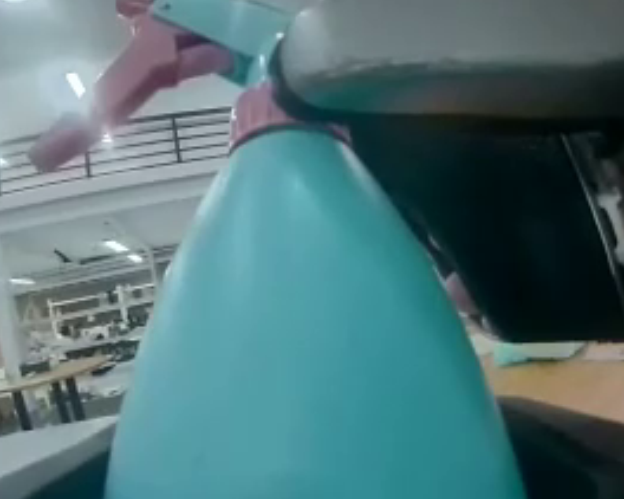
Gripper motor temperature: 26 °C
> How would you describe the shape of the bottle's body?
It is a rounded cone that narrows toward the top.
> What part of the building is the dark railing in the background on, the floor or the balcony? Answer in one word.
Balcony.
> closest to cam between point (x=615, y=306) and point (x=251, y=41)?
point (x=615, y=306)
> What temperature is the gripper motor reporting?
The gripper motor is reporting 26 °C.
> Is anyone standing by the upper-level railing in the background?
No, nobody can be seen by the railing.
